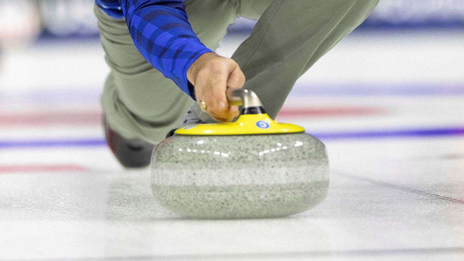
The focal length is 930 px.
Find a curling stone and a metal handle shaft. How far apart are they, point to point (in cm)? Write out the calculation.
Curling stone: at (240, 167), depth ≈ 142.8 cm
Metal handle shaft: at (242, 97), depth ≈ 143.3 cm
Offset in the image plane ≈ 10.7 cm
Depth offset = 143.3 - 142.8 = 0.5 cm
Straight-line distance = √(offset in the image plane² + depth offset²) = √(10.7² + 0.5²) = 10.7 cm
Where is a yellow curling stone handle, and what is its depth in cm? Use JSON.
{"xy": [244, 121], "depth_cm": 145.7}
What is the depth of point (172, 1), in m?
1.66
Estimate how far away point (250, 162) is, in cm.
142.6
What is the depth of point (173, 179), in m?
1.47
